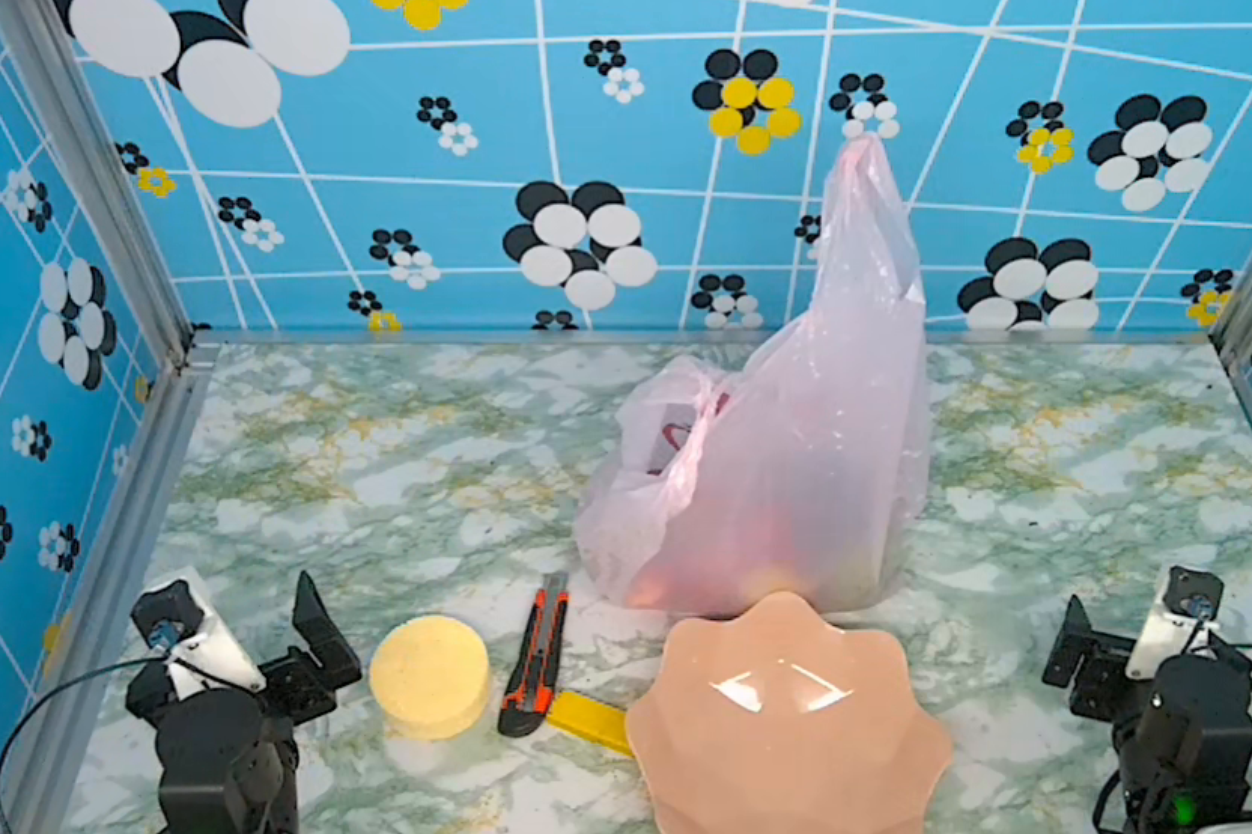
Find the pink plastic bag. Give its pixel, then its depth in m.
(784, 471), 0.901 m
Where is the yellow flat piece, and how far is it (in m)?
(581, 717), 0.938 m
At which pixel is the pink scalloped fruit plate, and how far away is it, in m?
(781, 747), 0.927 m
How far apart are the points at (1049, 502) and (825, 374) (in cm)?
36.0
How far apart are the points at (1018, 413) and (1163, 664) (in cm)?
46.8
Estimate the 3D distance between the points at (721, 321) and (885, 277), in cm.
43.7
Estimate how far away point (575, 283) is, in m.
1.23
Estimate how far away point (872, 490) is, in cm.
94.0
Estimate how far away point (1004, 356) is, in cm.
122.2
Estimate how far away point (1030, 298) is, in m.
1.24
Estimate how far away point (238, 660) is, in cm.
70.4
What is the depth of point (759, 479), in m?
0.90
